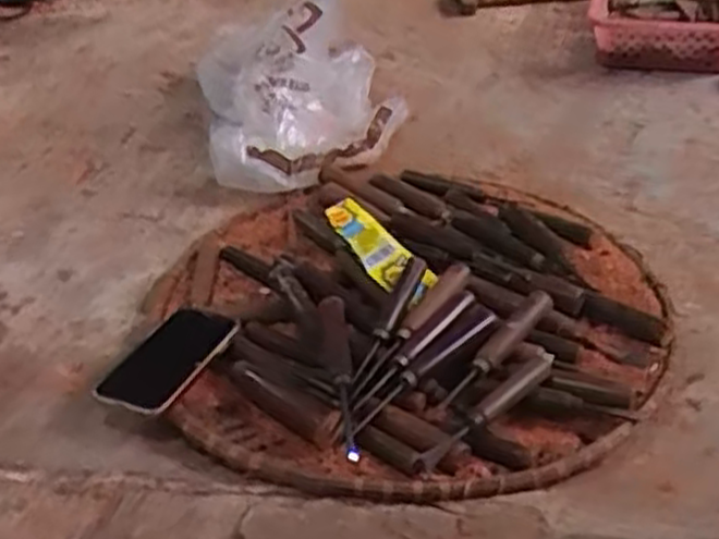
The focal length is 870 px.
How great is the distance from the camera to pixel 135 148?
1.127 meters

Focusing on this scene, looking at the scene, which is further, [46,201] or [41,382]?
[46,201]

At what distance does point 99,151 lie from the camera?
3.682 feet

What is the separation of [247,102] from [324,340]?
43.8 cm

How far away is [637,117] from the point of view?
1.196m

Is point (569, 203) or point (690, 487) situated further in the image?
point (569, 203)

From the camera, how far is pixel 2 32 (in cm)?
143.1

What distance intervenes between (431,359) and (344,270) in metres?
0.157

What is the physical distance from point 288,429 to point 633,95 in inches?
32.10

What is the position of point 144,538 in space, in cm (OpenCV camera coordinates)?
(-15.8, 19.7, 63.2)

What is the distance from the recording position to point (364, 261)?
2.805 ft

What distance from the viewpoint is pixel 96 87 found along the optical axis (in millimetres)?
1289

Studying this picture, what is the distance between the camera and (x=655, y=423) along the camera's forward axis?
0.757m

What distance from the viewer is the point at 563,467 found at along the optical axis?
66.4cm

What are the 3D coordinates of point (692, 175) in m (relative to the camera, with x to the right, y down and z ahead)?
(0.425, -0.120, 1.107)

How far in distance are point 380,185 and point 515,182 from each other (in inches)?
6.73

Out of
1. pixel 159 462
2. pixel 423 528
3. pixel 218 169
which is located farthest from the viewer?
pixel 218 169

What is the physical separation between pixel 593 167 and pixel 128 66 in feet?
2.299

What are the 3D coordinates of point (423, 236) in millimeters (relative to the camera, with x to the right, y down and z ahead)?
(69, -35, 931)

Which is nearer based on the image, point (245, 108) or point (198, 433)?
point (198, 433)

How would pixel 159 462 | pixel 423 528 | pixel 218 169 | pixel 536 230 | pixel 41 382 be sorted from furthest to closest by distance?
pixel 218 169 → pixel 536 230 → pixel 41 382 → pixel 159 462 → pixel 423 528

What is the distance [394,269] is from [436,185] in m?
0.213

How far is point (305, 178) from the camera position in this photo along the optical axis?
1027mm
